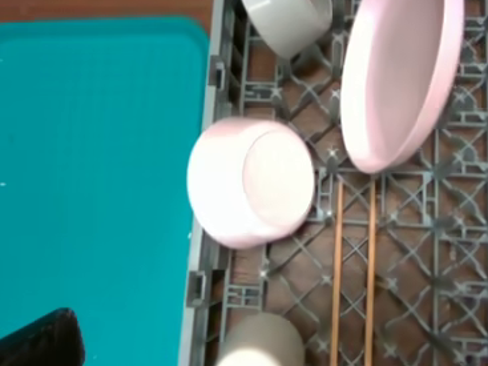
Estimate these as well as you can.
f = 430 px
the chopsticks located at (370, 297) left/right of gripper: Right.
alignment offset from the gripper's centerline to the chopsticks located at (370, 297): Right 8 centimetres and down 21 centimetres.
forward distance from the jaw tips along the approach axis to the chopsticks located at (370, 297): 26 centimetres.
